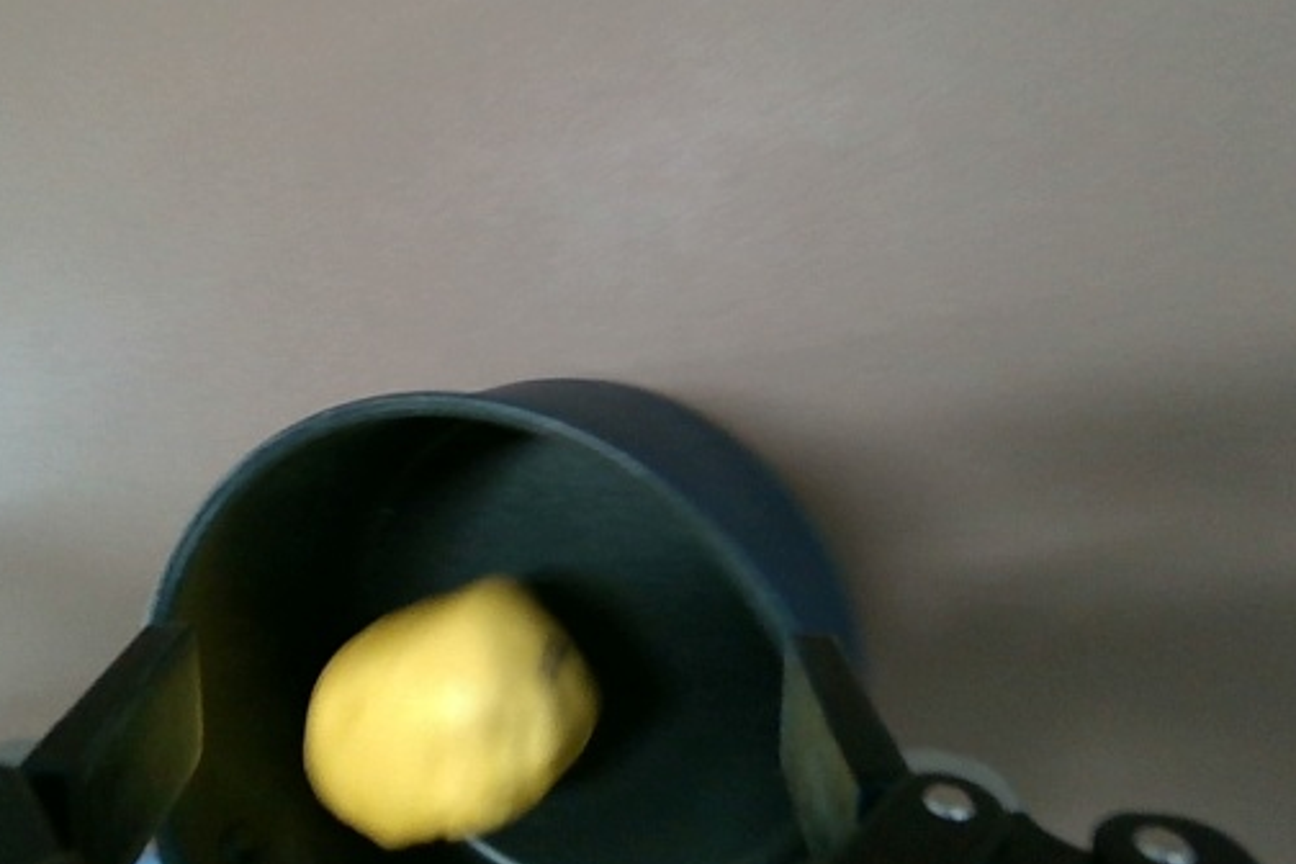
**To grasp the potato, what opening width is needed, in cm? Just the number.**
8

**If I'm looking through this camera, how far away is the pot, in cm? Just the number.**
21

